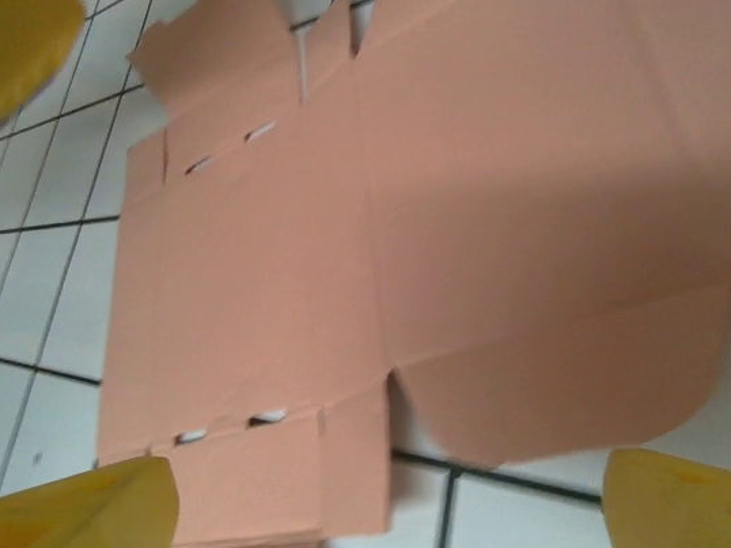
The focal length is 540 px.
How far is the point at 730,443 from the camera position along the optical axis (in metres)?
0.125

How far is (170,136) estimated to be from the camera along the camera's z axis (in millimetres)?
331

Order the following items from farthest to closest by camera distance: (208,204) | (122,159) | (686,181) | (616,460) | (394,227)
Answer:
(122,159) → (208,204) → (394,227) → (686,181) → (616,460)

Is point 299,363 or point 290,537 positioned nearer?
point 290,537

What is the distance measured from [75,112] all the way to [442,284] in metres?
0.383

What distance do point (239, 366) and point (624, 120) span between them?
175 millimetres

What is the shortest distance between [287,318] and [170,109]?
0.191 metres

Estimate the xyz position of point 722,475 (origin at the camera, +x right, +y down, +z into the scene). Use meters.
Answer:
(0.052, 0.030, 0.077)

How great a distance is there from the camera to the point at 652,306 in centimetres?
14.5

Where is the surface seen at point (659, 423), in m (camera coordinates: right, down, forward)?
(0.076, 0.039, 0.136)

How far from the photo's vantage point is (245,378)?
9.04 inches

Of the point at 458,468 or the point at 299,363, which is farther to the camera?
the point at 299,363

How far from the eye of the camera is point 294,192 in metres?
0.248

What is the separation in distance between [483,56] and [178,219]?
0.182 meters

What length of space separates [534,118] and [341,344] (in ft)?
0.350

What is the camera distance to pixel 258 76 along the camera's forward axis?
0.961ft

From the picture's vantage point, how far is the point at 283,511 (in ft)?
0.643

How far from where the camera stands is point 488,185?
18.8cm

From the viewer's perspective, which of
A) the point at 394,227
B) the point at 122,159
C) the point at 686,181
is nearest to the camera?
the point at 686,181

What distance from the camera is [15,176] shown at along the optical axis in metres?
0.473

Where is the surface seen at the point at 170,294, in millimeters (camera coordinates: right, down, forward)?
(-102, 11, 281)

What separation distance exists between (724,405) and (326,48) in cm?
22.6
